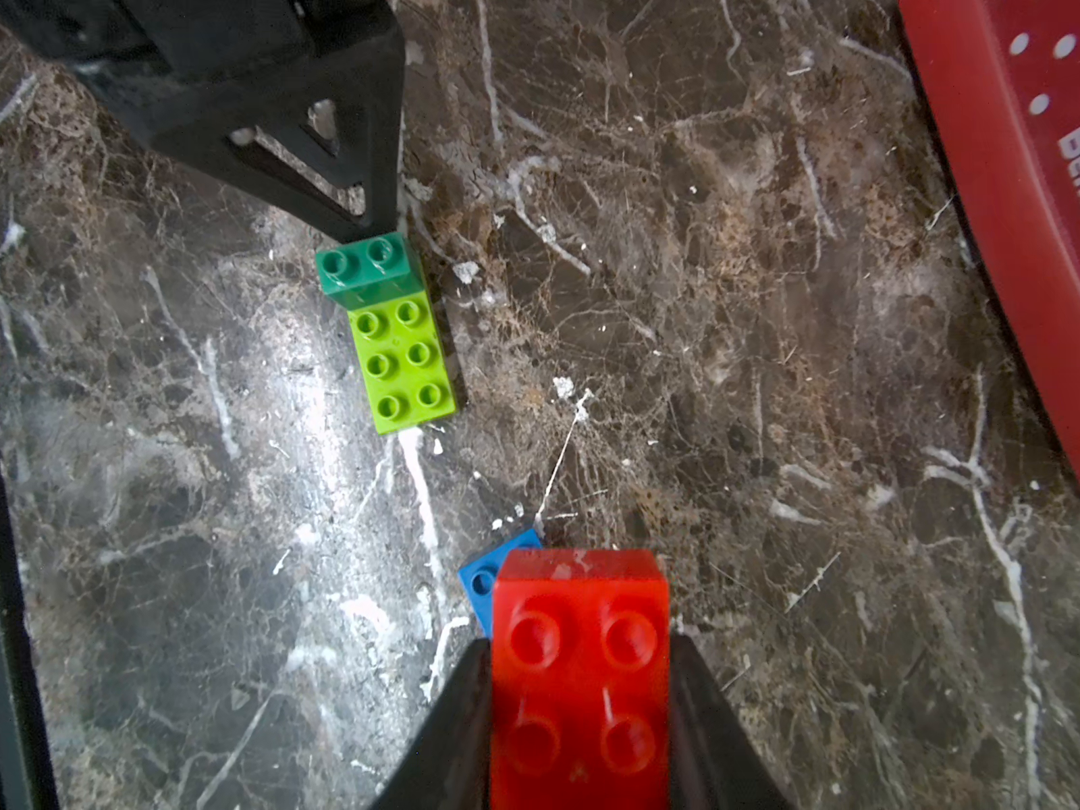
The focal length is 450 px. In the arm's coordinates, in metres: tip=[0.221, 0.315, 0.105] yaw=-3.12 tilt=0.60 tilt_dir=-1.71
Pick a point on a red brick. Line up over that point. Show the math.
Red brick: at (581, 674)
Spot straight below the gripper: (584, 661)
Gap right in the picture ≈ -0.003 m
Gap up in the picture ≈ 0.005 m (measured parallel to the ground, though from here the point appears below the landing spot)
Picture right, in the arm's axes = (cos(yaw), sin(yaw)) = (cos(-3.12), sin(-3.12)) = (-1.000, -0.022)
Picture up, in the arm's axes = (-sin(yaw), cos(yaw)) = (0.022, -1.000)
Move = gap right × picture right + gap up × picture up = -0.003 × (-1.000, -0.022) + 0.005 × (0.022, -1.000) = (0.003, -0.005) m
New position = tip + move = (0.221, 0.315) + (0.003, -0.005) = (0.224, 0.310) m
Length of the move = √(0.003² + (-0.005)²) = 0.006 m
Lined up before moving (within 0.02 m)? 0.006 < 0.02, so yes
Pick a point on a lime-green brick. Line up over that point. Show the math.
Lime-green brick: at (402, 360)
Spot straight below the gripper: (584, 661)
Gap right in the picture ≈ -0.064 m
Gap up in the picture ≈ 0.076 m
Picture right, in the arm's axes = (cos(yaw), sin(yaw)) = (cos(-3.12), sin(-3.12)) = (-1.000, -0.022)
Picture up, in the arm's axes = (-sin(yaw), cos(yaw)) = (0.022, -1.000)
Move = gap right × picture right + gap up × picture up = -0.064 × (-1.000, -0.022) + 0.076 × (0.022, -1.000) = (0.066, -0.075) m
New position = tip + move = (0.221, 0.315) + (0.066, -0.075) = (0.287, 0.240) m
Length of the move = √(0.066² + (-0.075)²) = 0.100 m
Lined up before moving (within 0.02 m)? 0.100 ≥ 0.02, so no
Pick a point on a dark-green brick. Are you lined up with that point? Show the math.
Dark-green brick: at (366, 270)
Spot straight below the gripper: (584, 661)
Gap right in the picture ≈ -0.074 m
Gap up in the picture ≈ 0.104 m
Picture right, in the arm's axes = (cos(yaw), sin(yaw)) = (cos(-3.12), sin(-3.12)) = (-1.000, -0.022)
Picture up, in the arm's axes = (-sin(yaw), cos(yaw)) = (0.022, -1.000)
Move = gap right × picture right + gap up × picture up = -0.074 × (-1.000, -0.022) + 0.104 × (0.022, -1.000) = (0.076, -0.102) m
New position = tip + move = (0.221, 0.315) + (0.076, -0.102) = (0.297, 0.213) m
Length of the move = √(0.076² + (-0.102)²) = 0.127 m
Lined up (within 0.02 m)? 0.127 ≥ 0.02, so no
